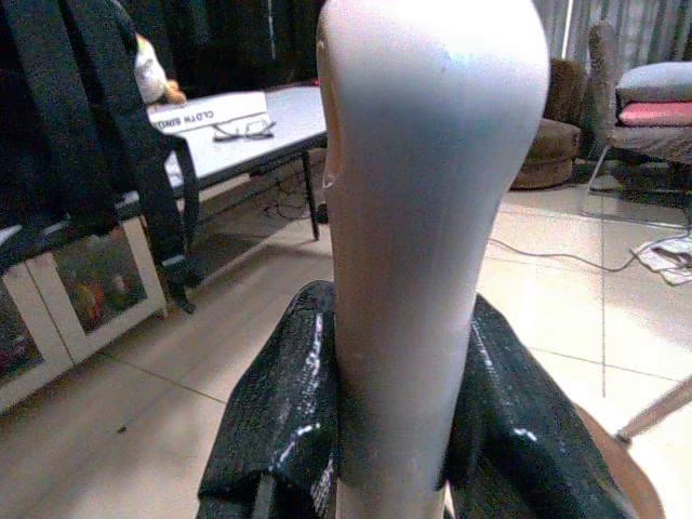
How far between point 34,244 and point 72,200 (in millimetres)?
89

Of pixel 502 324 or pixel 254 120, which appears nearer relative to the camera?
pixel 502 324

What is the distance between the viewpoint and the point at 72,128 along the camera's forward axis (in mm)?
437

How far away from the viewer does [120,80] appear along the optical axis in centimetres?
46.6

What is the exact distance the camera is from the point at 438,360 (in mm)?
60

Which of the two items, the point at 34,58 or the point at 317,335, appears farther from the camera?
the point at 34,58

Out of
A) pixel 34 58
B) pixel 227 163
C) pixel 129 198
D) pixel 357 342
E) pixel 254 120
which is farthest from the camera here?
pixel 254 120

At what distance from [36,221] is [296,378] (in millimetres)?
555

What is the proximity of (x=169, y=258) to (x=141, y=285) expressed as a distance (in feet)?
2.845

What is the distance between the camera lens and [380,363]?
2.41 inches

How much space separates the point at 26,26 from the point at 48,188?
159 mm

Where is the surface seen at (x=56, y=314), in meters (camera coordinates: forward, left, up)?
(1.134, 0.755, -0.139)

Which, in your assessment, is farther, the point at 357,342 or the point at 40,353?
the point at 40,353

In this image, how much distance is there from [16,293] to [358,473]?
1248mm

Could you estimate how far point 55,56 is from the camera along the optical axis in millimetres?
415

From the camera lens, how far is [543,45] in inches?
2.46

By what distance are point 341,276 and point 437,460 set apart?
34mm

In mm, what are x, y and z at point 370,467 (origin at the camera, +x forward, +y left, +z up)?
(71, -4, -33)

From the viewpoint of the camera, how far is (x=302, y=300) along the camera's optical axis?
0.288 feet

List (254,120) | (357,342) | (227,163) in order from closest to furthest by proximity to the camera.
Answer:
(357,342) < (227,163) < (254,120)

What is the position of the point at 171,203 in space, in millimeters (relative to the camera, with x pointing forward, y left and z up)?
(531, 214, 68)

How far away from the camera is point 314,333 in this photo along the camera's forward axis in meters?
0.068

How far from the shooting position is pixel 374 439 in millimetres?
67
